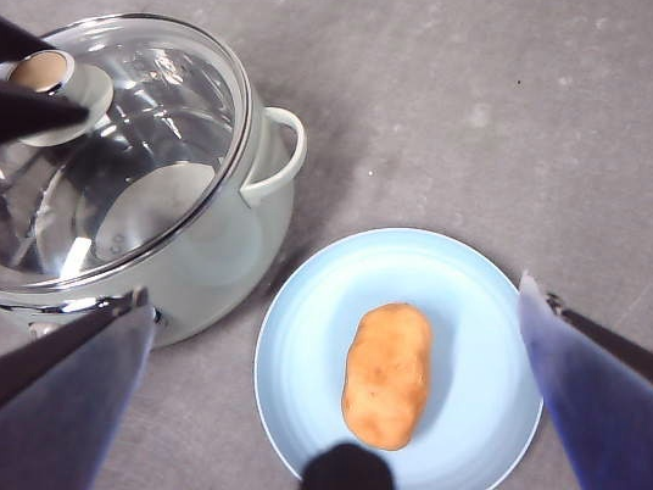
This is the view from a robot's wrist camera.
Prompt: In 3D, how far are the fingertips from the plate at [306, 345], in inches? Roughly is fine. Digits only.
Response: 12

